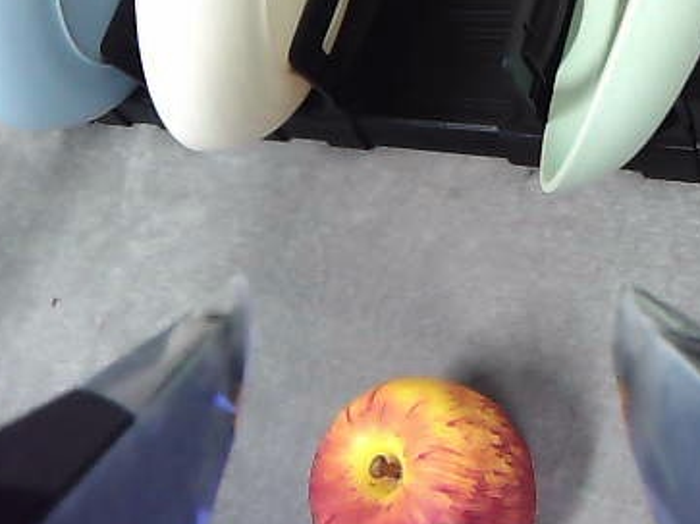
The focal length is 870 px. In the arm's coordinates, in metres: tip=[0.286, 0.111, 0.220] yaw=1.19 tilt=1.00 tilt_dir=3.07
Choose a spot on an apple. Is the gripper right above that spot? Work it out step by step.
Apple: pixel (423, 478)
Going straight down, the gripper lands at: (684, 520)
Error right in the picture ≈ -0.067 m
Error up in the picture ≈ 0.006 m
Picture right, in the arm's axes = (cos(yaw), sin(yaw)) = (cos(1.19), sin(1.19)) = (0.372, 0.928)
Picture up, in the arm's axes = (-sin(yaw), cos(yaw)) = (-0.928, 0.372)
Move = error right × picture right + error up × picture up = -0.067 × (0.372, 0.928) + 0.006 × (-0.928, 0.372) = (-0.030, -0.060) m
Target = tip + move = (0.286, 0.111) + (-0.030, -0.060) = (0.256, 0.051) m
Length of the move = √((-0.030)² + (-0.060)²) = 0.067 m
Lined up (within 0.02 m)? 0.067 ≥ 0.02, so no
